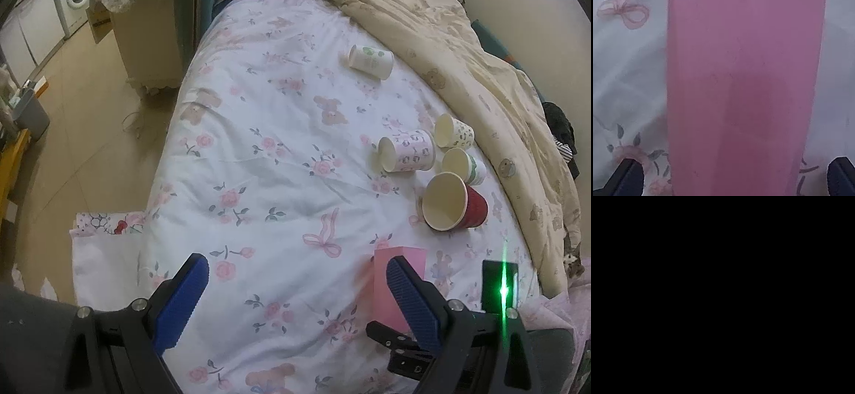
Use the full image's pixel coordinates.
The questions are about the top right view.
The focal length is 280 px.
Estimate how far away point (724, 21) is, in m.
0.087
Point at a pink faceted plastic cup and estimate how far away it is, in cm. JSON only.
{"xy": [741, 85], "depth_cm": 8.7}
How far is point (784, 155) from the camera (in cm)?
9.4
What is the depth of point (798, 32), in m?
0.092
